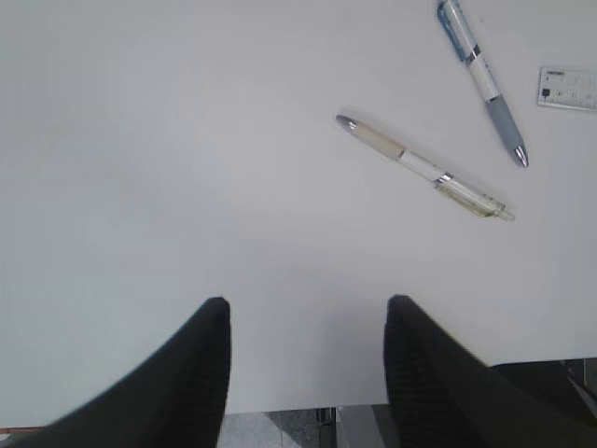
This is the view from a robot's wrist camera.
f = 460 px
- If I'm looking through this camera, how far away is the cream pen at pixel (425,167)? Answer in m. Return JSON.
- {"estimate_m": 0.332}
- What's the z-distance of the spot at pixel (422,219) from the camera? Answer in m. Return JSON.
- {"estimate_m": 0.341}
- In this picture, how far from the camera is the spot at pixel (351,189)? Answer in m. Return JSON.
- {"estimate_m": 0.340}
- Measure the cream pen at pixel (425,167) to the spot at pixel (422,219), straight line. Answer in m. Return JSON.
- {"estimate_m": 0.039}
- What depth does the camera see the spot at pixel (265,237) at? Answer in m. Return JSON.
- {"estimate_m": 0.340}
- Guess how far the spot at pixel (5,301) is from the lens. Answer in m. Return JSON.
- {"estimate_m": 0.341}
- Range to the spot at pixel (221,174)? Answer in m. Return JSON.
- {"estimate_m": 0.339}
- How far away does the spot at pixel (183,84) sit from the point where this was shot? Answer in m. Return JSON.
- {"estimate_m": 0.338}
